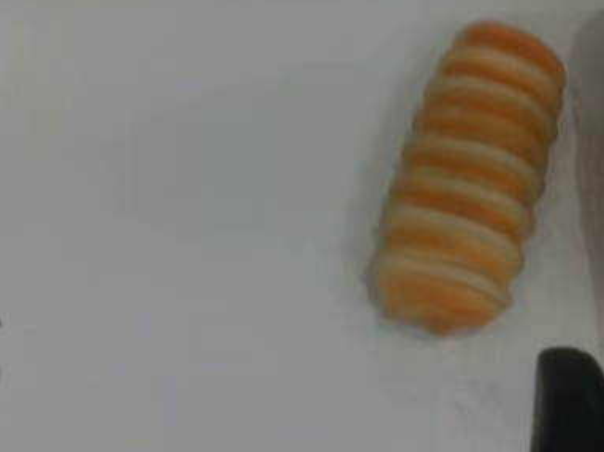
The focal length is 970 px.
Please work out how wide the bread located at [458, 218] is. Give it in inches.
~2.4 in.
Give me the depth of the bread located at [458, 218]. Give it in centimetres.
~40.1 cm.
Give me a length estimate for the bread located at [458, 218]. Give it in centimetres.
~14.3 cm.
